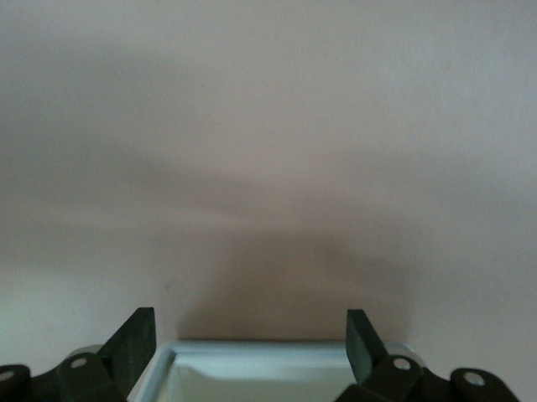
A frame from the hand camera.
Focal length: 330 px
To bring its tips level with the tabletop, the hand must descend 0.162m.
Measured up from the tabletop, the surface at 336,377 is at 0.023m.
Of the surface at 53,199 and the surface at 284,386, the surface at 53,199 is lower.
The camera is 0.290m above the tabletop.
